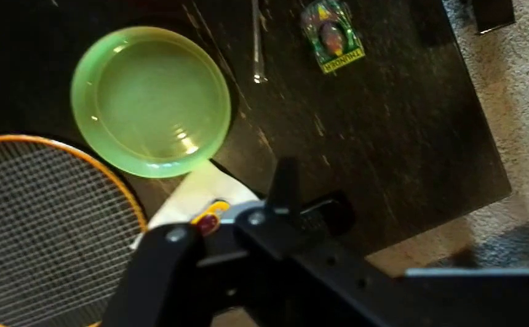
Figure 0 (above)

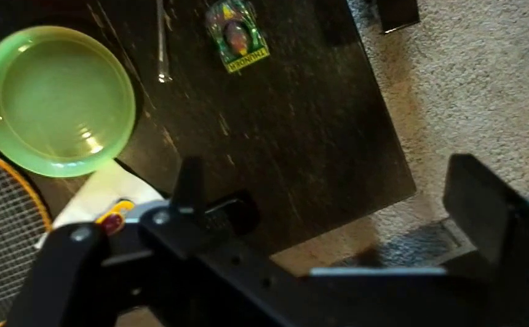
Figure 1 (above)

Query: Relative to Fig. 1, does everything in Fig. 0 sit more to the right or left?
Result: right
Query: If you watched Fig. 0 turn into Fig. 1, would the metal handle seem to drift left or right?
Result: left
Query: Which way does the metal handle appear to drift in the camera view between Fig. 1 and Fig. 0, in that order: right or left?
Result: right
